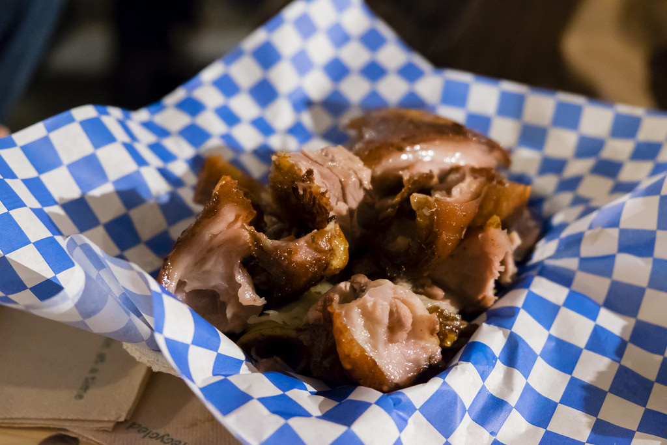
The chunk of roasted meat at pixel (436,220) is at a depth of 206 mm.
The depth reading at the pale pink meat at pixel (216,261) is 201 mm.
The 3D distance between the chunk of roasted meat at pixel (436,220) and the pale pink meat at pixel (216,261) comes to 78 mm.
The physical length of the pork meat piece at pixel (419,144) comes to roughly 64 mm.
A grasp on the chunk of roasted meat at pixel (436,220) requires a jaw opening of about 53 mm.
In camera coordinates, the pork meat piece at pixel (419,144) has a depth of 238 mm.
